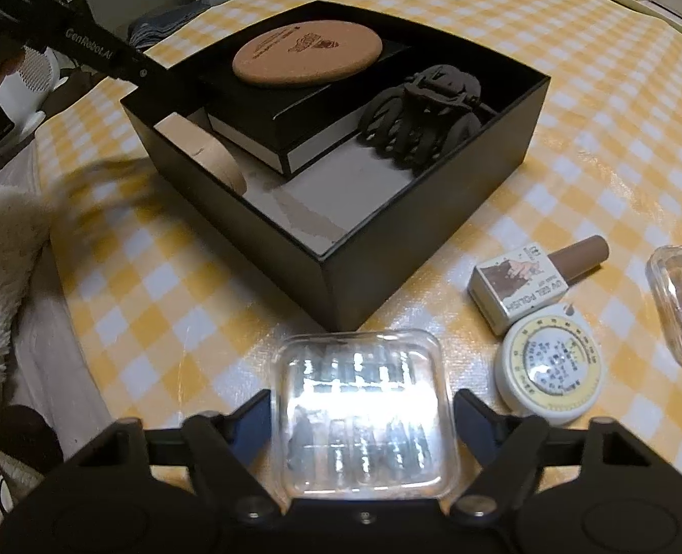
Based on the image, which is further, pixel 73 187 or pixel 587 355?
pixel 73 187

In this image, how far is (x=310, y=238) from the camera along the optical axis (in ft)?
0.66

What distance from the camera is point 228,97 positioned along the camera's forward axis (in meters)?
0.20

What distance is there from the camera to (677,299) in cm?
15.4

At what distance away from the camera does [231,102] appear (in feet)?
0.67

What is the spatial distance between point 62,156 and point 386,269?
35.7cm

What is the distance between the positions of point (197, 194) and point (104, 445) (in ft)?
0.46

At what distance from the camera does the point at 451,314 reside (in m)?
0.17

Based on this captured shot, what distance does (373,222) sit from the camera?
0.12 meters

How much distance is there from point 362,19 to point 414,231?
0.19 metres

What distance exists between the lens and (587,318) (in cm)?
16.2

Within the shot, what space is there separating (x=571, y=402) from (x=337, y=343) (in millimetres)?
100

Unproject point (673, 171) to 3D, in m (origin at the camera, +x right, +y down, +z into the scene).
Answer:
(0.254, -0.089, 0.200)

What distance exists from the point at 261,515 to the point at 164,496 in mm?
18

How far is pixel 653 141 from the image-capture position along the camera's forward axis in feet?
0.71

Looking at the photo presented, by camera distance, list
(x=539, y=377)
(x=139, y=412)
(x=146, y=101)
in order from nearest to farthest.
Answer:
(x=539, y=377), (x=139, y=412), (x=146, y=101)

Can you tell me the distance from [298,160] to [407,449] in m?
0.17

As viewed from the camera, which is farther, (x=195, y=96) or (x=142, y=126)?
(x=195, y=96)

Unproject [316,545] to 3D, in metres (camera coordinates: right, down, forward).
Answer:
(-0.004, 0.039, 0.045)

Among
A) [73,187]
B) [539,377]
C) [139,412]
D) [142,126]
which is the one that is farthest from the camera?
[73,187]

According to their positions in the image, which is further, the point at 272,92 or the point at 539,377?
the point at 272,92

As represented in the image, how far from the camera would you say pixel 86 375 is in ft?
0.56

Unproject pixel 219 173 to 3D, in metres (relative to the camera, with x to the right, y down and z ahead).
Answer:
(-0.063, -0.054, 0.185)
